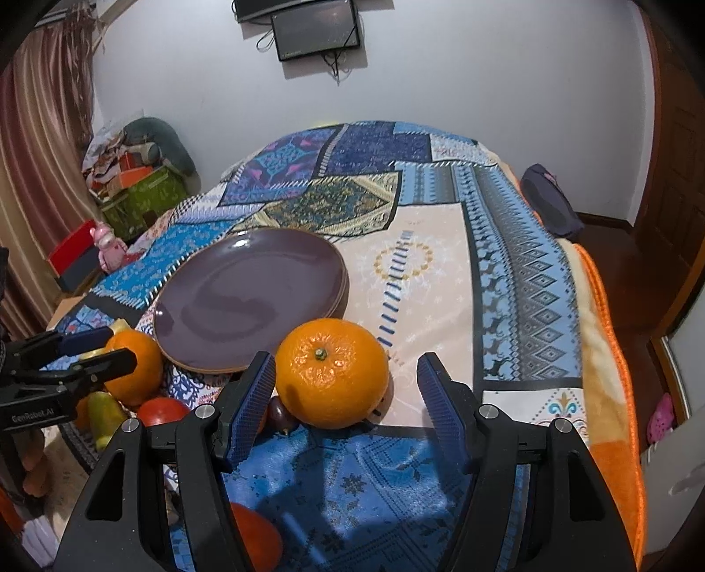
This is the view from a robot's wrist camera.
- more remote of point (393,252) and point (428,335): point (393,252)
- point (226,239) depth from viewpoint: 30.5 cm
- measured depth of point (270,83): 105.6 cm
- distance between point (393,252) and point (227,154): 153.6 cm
